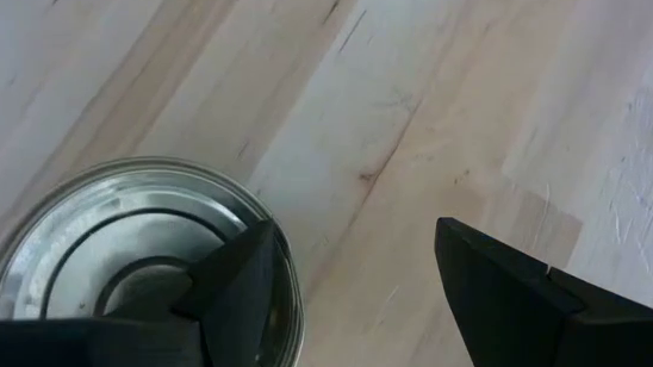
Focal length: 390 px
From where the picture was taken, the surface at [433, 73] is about 16.9 cm away.
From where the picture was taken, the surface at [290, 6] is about 16.6 cm away.
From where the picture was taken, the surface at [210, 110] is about 15.6 cm away.
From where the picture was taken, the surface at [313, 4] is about 16.7 cm away.
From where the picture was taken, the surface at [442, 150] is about 16.5 cm away.
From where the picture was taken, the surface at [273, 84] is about 16.1 cm away.
